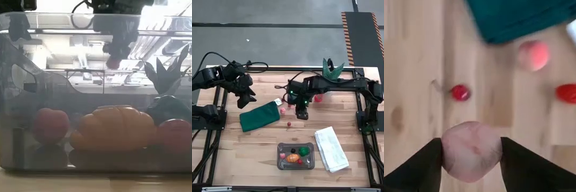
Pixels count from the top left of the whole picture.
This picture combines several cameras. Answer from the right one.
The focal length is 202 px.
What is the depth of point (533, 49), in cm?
20.9
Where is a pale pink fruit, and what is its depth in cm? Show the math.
Pixel: (471, 150)
Endpoints: (469, 121), (474, 181)
Apparent size = sqrt((474 - 469)**2 + (181 - 121)**2) = 60 px
Real size ~ 3.0 cm
Depth = focal length * real size / apparent size = 202 * 3.0 / 60 = 10.1 cm
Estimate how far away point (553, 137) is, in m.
0.232
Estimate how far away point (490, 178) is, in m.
0.250
